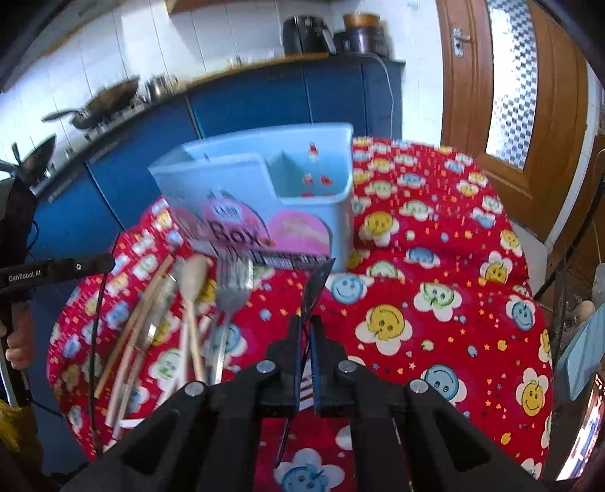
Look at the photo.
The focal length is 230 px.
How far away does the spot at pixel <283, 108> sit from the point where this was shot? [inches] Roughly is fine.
30 in

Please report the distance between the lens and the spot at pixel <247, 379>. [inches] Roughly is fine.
3 in

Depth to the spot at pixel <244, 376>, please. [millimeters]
74 mm

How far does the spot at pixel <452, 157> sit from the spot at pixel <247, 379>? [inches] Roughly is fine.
18 in

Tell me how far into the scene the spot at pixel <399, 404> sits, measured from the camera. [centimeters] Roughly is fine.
6 cm

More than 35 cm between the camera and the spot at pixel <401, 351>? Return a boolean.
False

